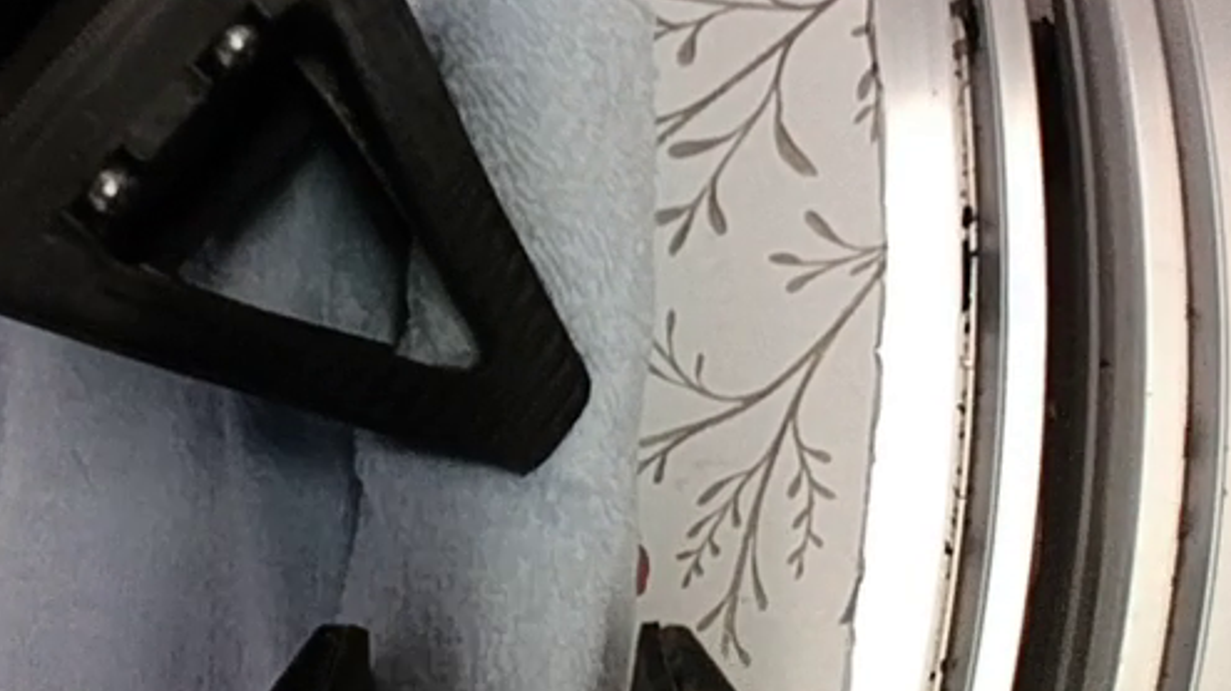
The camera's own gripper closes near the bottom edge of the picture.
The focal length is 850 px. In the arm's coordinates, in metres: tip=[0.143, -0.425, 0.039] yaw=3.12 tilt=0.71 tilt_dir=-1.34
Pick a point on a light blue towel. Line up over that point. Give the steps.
Light blue towel: at (135, 538)
Spot straight below the gripper: (502, 663)
Error right in the picture ≈ -0.077 m
Error up in the picture ≈ 0.007 m
Picture right, in the arm's axes = (cos(yaw), sin(yaw)) = (cos(3.12), sin(3.12)) = (-1.000, 0.022)
Picture up, in the arm's axes = (-sin(yaw), cos(yaw)) = (-0.022, -1.000)
Move = error right × picture right + error up × picture up = -0.077 × (-1.000, 0.022) + 0.007 × (-0.022, -1.000) = (0.077, -0.009) m
Goal = tip + move = (0.143, -0.425) + (0.077, -0.009) = (0.220, -0.434) m
Distance to move = √(0.077² + (-0.009)²) = 0.078 m
Lined up before moving (within 0.02 m)? 0.078 ≥ 0.02, so no
